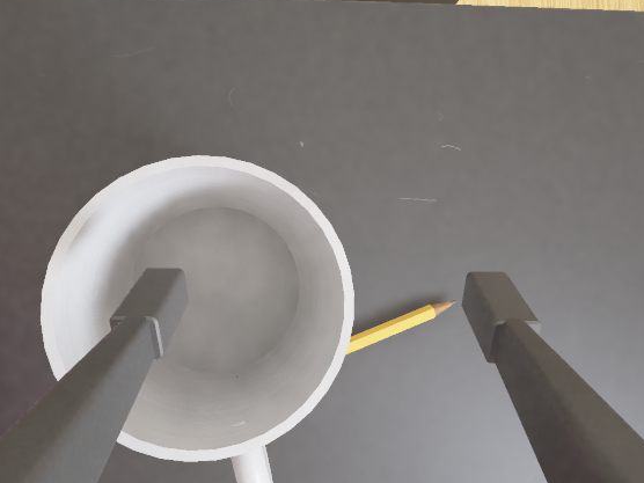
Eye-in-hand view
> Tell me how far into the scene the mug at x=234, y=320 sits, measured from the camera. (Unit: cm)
~22.9 cm
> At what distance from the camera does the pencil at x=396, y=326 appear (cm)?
~24.1 cm
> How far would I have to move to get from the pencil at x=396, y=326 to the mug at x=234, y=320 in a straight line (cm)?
~8.1 cm
